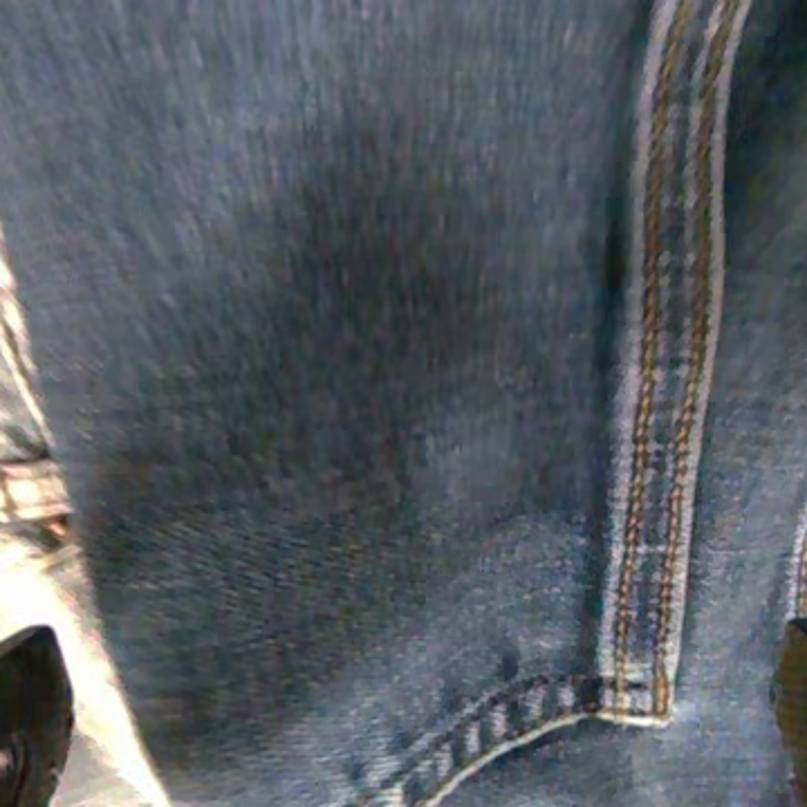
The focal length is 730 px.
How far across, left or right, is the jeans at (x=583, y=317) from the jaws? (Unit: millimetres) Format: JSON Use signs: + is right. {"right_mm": 26}
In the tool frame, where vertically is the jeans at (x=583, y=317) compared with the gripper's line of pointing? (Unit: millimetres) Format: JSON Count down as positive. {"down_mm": -33}
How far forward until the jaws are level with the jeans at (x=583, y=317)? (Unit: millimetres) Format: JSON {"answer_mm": 41}
